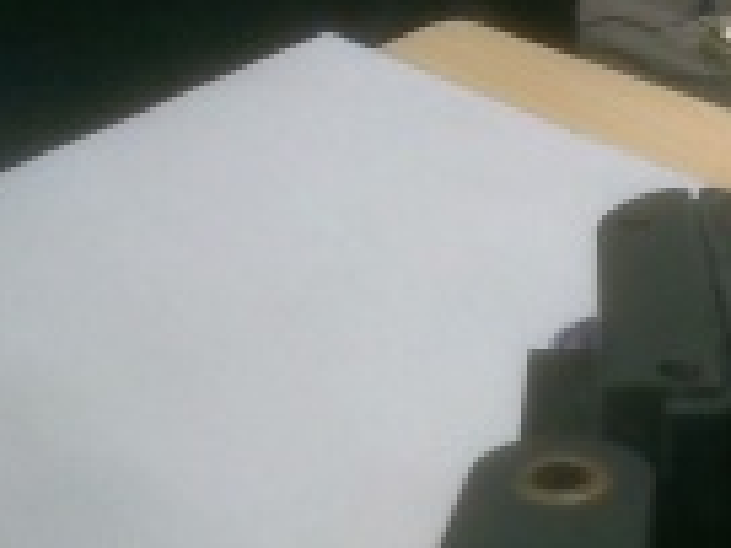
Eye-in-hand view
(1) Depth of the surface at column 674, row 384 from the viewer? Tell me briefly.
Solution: The depth is 7.7 centimeters.
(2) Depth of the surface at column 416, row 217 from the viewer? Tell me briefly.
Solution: The depth is 53.1 centimeters.
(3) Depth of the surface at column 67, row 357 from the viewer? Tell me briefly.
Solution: The depth is 48.4 centimeters.
